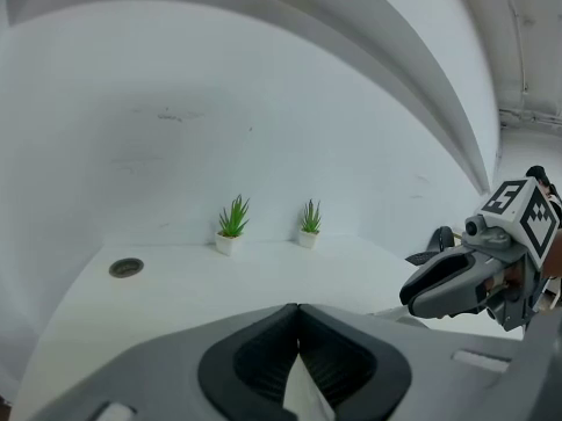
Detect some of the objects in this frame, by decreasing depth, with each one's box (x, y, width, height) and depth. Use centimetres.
- potted green plant: [298, 199, 22, 50]; 49.8 cm
- potted green plant: [215, 195, 35, 61]; 36.4 cm

